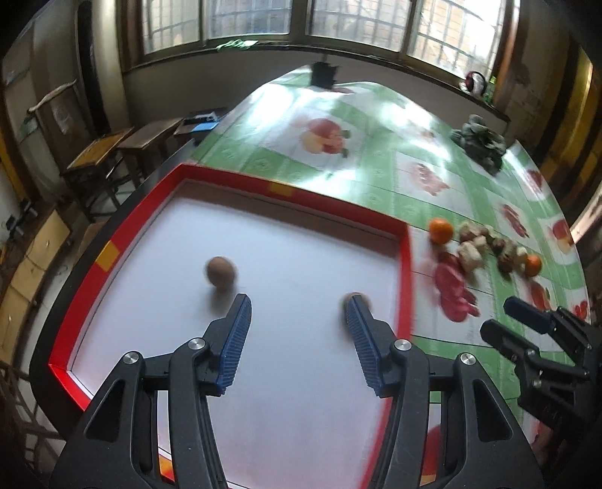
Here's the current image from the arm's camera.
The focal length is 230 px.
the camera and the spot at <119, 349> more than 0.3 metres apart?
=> No
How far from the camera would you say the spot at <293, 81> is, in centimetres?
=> The spot at <293, 81> appears at a camera distance of 41.8 centimetres.
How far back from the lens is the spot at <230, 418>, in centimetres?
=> In this image, the depth of the spot at <230, 418> is roughly 12.1 centimetres.
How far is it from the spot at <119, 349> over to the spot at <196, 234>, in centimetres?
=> Going straight from the spot at <119, 349> to the spot at <196, 234> covers 13.2 centimetres.
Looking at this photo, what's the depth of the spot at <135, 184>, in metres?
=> The distance between the lens and the spot at <135, 184> is 1.140 metres.
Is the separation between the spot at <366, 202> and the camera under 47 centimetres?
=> Yes
